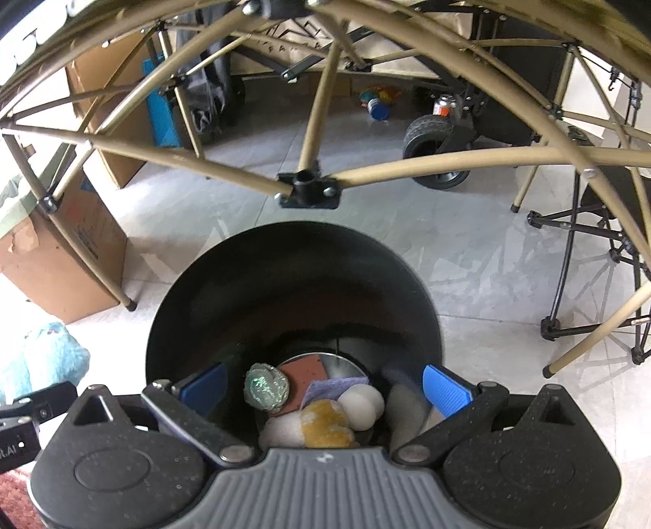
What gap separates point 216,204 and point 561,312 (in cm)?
82.9

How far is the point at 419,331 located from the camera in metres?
0.235

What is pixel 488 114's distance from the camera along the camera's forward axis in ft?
1.889

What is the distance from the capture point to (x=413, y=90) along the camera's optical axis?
0.876 m

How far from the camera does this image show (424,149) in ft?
2.024

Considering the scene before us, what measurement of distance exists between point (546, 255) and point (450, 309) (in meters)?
0.322

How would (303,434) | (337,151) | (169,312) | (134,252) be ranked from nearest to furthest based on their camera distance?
(169,312)
(303,434)
(134,252)
(337,151)

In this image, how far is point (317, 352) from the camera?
450mm

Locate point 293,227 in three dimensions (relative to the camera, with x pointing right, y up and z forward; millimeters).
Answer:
(-29, 57, 257)

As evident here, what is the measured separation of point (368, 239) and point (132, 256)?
24.87 inches

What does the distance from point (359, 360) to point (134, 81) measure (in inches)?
39.23

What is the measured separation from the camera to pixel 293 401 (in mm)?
401

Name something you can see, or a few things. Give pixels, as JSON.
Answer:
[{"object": "black bin", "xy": [292, 292]}]

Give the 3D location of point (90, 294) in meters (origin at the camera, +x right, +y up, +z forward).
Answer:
(-0.492, -0.003, 0.487)

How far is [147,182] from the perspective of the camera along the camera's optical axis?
30.77 inches

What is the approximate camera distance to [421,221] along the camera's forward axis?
2.058 feet

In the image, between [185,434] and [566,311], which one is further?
[566,311]

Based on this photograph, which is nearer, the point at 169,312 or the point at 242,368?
the point at 169,312
